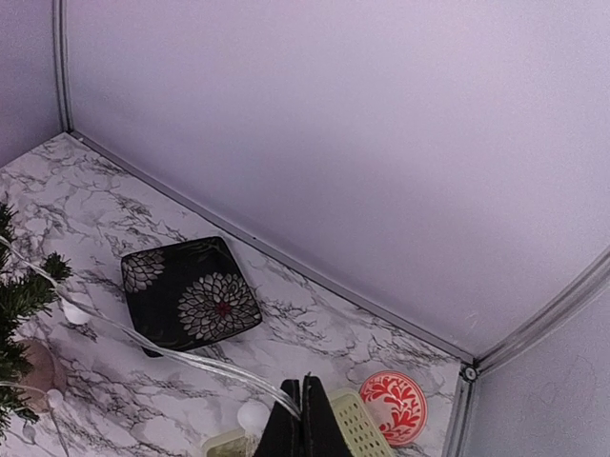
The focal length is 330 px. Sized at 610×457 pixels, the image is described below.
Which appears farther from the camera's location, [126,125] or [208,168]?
[126,125]

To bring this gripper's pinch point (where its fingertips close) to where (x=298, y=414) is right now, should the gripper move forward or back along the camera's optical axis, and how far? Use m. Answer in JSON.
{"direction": "back", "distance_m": 0.017}

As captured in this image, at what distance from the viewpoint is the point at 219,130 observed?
54.9 centimetres

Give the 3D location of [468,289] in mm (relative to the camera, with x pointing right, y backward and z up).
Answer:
(294, -503, -110)

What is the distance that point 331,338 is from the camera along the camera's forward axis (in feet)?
1.72

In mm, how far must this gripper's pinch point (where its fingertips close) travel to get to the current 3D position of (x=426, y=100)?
389

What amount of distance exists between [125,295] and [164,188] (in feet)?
0.91

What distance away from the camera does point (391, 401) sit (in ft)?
1.45

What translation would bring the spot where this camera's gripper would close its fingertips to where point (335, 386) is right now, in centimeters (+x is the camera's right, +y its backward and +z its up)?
(5.8, -37.0, -19.5)

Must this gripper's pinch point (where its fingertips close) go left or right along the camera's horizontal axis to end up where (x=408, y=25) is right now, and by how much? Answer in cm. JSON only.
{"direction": "right", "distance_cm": 13.4}

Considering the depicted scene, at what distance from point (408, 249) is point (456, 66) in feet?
0.97

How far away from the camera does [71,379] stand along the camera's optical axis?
13.91 inches

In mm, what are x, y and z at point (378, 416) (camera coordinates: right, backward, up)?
(124, -430, -289)

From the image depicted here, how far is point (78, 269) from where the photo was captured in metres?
0.48

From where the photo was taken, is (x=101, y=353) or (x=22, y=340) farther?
(x=101, y=353)

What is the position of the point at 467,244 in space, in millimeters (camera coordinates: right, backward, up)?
(263, -460, -28)

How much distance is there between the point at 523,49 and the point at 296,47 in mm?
297

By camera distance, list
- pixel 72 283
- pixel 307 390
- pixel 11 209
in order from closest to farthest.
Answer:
1. pixel 307 390
2. pixel 72 283
3. pixel 11 209

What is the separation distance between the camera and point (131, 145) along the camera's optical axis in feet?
2.24

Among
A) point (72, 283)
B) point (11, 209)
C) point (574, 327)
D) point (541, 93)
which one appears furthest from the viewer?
point (11, 209)

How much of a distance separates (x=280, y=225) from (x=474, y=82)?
0.41m

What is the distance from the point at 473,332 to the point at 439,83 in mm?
459

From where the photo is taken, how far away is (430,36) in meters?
0.33

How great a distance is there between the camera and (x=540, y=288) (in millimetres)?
433

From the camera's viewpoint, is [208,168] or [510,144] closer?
[510,144]

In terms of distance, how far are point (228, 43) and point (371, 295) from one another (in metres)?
0.51

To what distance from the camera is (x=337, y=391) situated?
378mm
